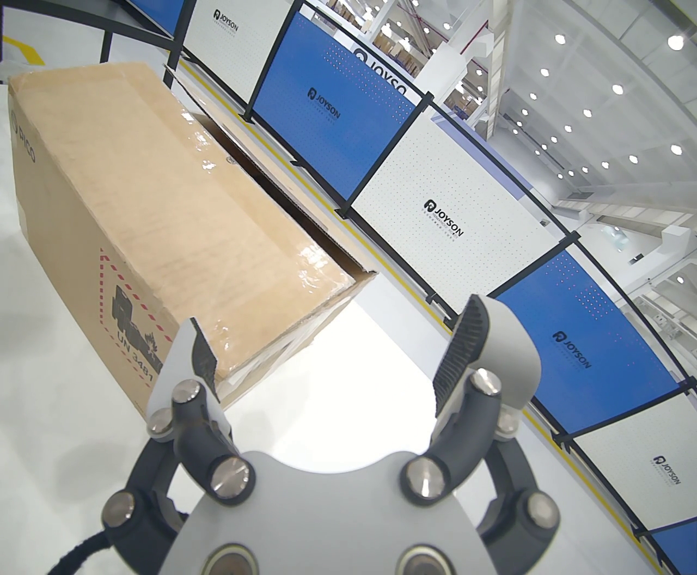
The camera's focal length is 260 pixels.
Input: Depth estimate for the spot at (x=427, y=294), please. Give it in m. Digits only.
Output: 2.54
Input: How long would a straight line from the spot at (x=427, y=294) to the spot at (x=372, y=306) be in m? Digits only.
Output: 0.92
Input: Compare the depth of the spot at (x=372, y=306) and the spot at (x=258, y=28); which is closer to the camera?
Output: spot at (x=372, y=306)
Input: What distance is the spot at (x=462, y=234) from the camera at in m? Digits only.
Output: 2.22
